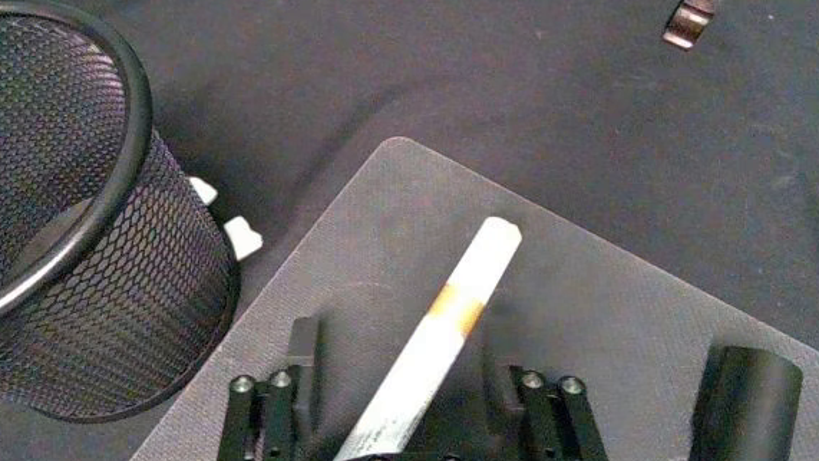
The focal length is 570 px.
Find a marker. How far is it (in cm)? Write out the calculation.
Pixel: (441, 325)
Edges: (412, 335), (453, 361)
Span in pixels = sqrt((453 - 412)**2 + (361 - 335)**2) = 49 px
True span ~ 1.5 cm
Distance from the camera = focal length * true span / span in pixels = 570 * 1.5 / 49 = 17.4 cm
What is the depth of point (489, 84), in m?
0.249
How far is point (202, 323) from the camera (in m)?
0.173
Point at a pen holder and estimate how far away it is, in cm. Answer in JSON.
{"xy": [36, 217], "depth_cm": 19.4}
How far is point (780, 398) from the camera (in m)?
0.156
